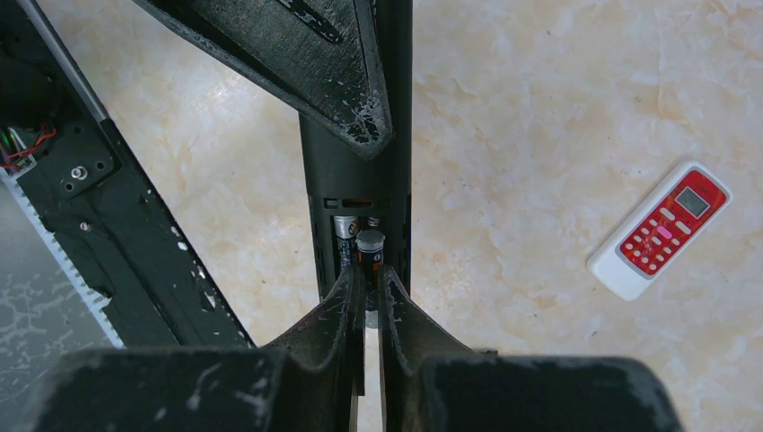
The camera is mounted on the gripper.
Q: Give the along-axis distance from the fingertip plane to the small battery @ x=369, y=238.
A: 0.6cm
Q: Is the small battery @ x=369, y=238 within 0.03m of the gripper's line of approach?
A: Yep
